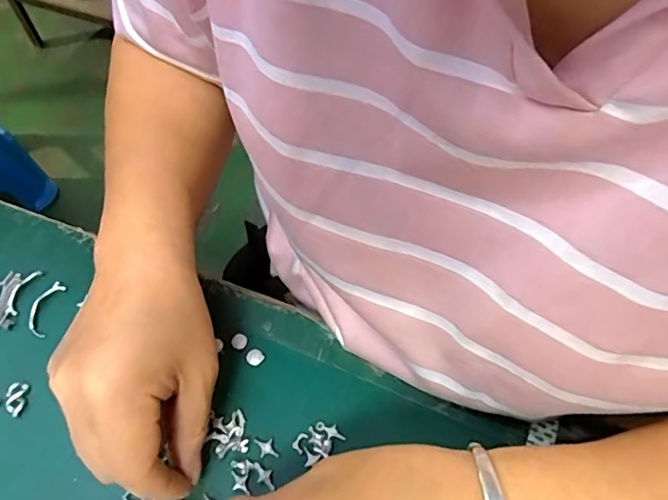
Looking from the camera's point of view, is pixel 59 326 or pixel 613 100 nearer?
pixel 613 100

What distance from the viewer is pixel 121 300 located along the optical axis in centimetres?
22.0

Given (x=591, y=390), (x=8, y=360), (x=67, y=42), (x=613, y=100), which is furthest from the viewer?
(x=67, y=42)

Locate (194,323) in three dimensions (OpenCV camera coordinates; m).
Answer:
(-0.065, 0.034, 0.228)

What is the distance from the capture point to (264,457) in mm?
256

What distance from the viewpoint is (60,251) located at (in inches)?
12.70

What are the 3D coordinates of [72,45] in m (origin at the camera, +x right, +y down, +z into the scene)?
(-0.801, -0.626, 1.456)

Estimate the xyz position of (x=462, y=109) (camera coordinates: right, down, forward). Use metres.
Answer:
(0.043, -0.047, 0.170)

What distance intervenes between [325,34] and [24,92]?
1.405 metres

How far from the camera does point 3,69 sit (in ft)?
4.607

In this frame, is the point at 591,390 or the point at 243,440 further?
the point at 243,440

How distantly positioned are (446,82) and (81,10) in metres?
1.547

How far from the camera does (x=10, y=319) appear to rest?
0.962ft

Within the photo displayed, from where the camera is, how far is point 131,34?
0.930 ft

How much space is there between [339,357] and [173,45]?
201 mm

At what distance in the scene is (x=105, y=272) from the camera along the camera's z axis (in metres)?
0.236

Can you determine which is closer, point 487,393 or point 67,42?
point 487,393

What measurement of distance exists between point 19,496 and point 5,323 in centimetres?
10.2

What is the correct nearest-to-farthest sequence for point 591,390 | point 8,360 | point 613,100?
point 613,100
point 591,390
point 8,360

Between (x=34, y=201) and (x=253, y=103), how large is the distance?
46.02 inches

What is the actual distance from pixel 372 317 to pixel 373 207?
63 millimetres

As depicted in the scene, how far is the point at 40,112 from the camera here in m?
1.224

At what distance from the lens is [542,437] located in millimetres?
265
